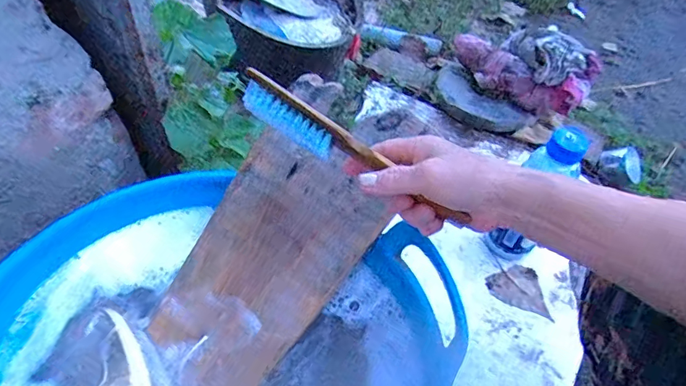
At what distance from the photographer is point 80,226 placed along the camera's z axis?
45.7 cm

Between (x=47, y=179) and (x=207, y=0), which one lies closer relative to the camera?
(x=47, y=179)

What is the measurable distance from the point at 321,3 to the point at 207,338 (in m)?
0.591

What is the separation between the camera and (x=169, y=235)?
480 millimetres

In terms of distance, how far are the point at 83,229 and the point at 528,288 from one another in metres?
0.557

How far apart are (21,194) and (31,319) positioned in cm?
11.5

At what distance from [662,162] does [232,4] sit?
34.12 inches

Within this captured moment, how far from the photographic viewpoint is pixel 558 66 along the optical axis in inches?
31.15

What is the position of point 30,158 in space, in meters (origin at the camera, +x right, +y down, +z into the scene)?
(-0.278, -0.031, 0.411)

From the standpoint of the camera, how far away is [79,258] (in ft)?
1.493

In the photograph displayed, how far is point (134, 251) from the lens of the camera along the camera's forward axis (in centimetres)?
47.1

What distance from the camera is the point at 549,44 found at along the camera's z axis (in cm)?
79.4

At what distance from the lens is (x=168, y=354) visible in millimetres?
414

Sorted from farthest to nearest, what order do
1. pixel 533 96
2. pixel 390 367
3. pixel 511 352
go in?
pixel 533 96 > pixel 511 352 > pixel 390 367

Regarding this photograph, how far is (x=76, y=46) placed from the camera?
1.371ft

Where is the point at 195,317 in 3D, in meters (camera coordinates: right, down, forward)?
(-0.137, 0.115, 0.428)

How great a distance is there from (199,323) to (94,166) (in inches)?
7.73

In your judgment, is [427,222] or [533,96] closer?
[427,222]

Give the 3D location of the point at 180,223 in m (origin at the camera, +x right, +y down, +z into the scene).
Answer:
(-0.170, 0.032, 0.485)

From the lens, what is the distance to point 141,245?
475 mm

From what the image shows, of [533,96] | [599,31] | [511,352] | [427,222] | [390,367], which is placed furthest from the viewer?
[599,31]

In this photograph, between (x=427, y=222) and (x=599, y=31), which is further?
(x=599, y=31)

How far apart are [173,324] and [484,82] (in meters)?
0.697
